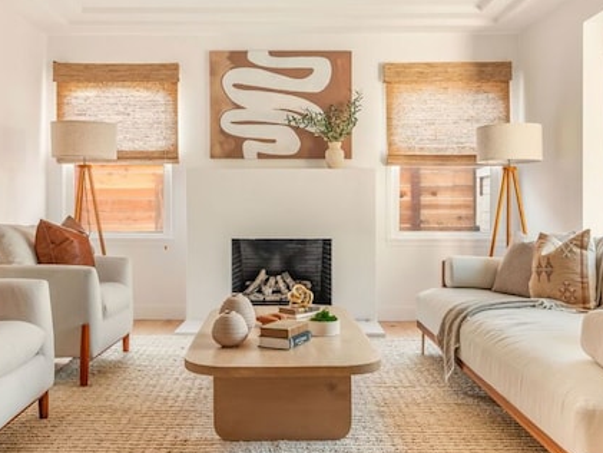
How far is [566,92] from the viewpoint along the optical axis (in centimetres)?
461

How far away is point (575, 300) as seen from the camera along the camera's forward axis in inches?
130

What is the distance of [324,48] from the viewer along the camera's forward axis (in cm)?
538

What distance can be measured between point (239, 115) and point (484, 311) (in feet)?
9.62

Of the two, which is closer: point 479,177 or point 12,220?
point 12,220

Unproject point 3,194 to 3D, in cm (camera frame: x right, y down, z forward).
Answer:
(-225, -24, 459)

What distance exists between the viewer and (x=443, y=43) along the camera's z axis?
5427 mm

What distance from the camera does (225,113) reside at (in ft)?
17.5

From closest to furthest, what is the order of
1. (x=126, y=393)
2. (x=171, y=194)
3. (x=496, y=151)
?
(x=126, y=393), (x=496, y=151), (x=171, y=194)

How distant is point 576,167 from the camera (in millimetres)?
4468

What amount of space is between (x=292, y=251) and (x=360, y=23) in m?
2.00

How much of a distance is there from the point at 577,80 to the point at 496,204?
1412 mm

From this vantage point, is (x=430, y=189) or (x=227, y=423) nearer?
(x=227, y=423)

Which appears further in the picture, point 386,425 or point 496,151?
point 496,151

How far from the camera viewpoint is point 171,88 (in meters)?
5.35

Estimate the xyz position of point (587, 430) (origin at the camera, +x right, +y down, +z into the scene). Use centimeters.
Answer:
(81, 58, 182)

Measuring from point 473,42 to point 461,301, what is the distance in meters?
2.91

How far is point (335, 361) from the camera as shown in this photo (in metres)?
2.42

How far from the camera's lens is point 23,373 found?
251cm

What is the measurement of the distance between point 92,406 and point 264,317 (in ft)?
3.20

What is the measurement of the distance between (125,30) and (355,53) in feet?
6.61

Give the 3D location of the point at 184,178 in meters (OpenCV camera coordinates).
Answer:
(-1.03, -0.42, 5.40)

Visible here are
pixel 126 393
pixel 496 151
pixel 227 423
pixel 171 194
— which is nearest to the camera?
pixel 227 423
